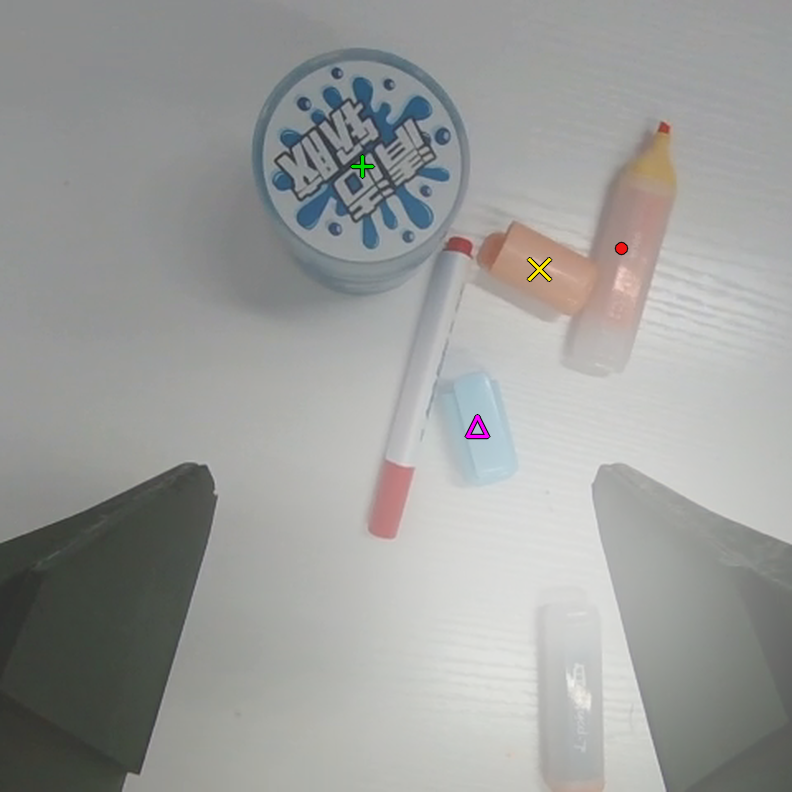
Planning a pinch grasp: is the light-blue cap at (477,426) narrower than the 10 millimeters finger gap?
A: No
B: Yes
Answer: A
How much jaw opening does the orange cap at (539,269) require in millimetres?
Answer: 22 millimeters
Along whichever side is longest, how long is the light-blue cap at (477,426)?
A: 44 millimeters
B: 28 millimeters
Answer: A
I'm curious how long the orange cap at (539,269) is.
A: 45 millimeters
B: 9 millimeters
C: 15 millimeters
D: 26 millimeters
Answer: A
